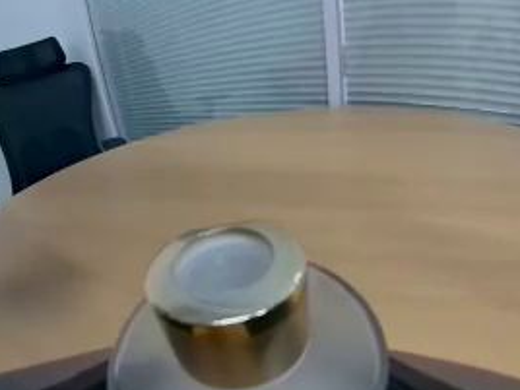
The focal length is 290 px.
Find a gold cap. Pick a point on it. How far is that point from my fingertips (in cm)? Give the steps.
Where the fingertips would meet: at (230, 344), depth ≈ 10.7 cm
Gold cap: at (227, 290), depth ≈ 5.5 cm
Forward = object depth - fingertip depth = 5.5 - 10.7 = -5.2 cm
Right of the fingertips ≈ 0.3 cm
Down from the fingertips ≈ -3.7 cm
Straight-line distance = √(forward² + right² + down²) = √((-5.2)² + 0.3² + (-3.7)²) = 6.4 cm
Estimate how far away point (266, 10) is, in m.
0.696
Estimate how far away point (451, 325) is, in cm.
13.5
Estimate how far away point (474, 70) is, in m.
0.501
